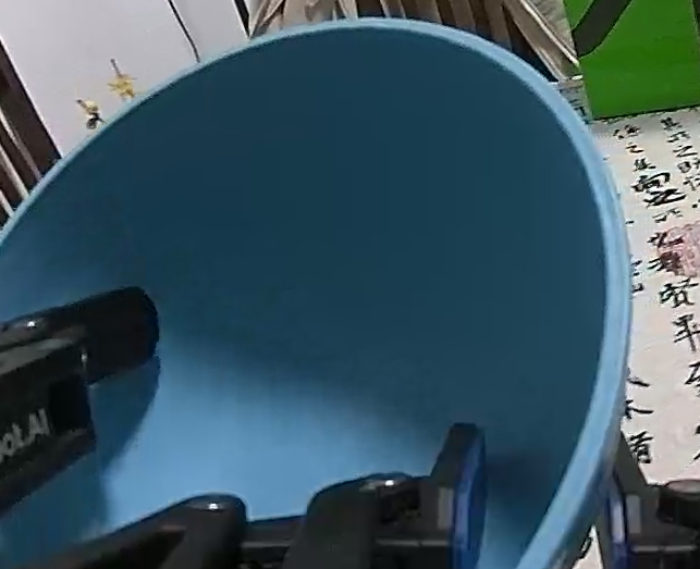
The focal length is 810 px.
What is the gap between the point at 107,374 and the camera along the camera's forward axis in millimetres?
179

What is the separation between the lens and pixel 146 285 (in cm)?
19.1

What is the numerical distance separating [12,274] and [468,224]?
4.00 inches

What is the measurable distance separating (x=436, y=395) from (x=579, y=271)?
5.8cm

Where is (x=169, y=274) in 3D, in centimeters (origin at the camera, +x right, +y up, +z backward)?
(-4.4, 0.2, -19.1)

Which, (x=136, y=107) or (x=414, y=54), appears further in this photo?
(x=136, y=107)

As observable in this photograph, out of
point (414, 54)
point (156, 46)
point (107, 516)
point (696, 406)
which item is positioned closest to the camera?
point (414, 54)

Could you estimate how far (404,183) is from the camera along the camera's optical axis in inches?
6.55

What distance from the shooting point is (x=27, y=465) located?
4.65 inches

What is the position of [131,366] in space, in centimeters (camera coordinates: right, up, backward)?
(-5.2, -1.9, -18.5)

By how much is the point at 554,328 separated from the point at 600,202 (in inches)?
1.45

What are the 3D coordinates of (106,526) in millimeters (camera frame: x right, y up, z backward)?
(-56, -53, -171)

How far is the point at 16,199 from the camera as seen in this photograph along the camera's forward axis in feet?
4.13

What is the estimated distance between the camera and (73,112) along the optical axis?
153.1 centimetres

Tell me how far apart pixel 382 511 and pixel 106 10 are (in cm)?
182.5

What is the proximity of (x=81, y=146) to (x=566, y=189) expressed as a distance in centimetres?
11.1

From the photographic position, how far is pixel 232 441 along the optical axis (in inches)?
7.52

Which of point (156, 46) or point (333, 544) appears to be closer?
point (333, 544)

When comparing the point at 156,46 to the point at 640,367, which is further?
the point at 156,46

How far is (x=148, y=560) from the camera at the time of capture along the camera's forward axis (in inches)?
3.33

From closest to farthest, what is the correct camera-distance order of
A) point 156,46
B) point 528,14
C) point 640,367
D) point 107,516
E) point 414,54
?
point 414,54 → point 107,516 → point 640,367 → point 528,14 → point 156,46

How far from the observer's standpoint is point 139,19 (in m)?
1.84

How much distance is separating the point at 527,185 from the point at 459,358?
0.147 ft
